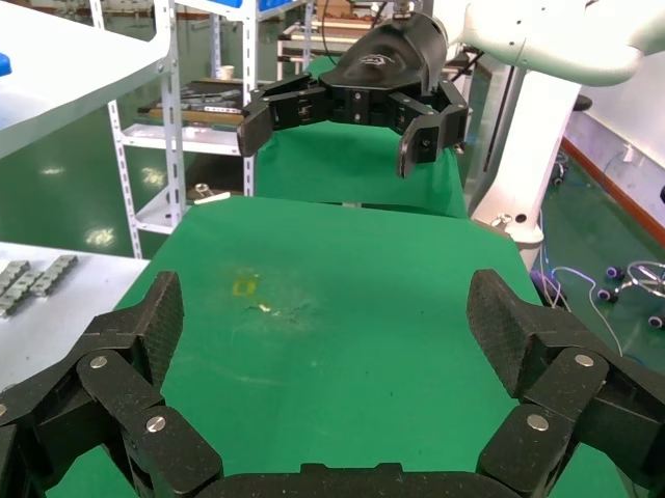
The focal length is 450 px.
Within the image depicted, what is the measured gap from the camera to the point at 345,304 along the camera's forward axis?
65.7 cm

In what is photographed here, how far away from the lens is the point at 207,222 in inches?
32.56

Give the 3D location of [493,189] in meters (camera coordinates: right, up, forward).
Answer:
(0.626, 0.234, 1.838)

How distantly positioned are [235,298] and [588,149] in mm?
3641

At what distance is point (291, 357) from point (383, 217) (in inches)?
17.35

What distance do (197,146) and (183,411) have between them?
4.008 feet

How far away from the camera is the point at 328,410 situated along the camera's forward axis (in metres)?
0.490

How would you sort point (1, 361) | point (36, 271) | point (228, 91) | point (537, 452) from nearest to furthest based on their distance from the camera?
1. point (537, 452)
2. point (1, 361)
3. point (36, 271)
4. point (228, 91)

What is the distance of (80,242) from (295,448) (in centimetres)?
205.4

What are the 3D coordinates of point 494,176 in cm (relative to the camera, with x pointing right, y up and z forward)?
(66.2, 29.8, 193.1)

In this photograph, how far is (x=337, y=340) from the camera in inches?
23.14

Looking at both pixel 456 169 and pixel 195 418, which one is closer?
pixel 195 418

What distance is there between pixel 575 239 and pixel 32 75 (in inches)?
111.87

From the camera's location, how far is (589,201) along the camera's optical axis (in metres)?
3.250

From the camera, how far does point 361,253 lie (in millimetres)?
785

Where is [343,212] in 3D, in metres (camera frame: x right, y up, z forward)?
(0.020, 0.074, 0.919)

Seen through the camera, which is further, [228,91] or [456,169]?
[228,91]

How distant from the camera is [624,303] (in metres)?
2.288

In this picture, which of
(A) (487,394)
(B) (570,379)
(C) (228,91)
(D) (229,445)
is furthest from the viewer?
(C) (228,91)

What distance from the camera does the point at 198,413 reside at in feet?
1.525

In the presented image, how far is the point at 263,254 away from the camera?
29.61 inches

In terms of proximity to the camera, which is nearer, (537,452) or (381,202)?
(537,452)

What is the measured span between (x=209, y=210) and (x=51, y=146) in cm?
287.9
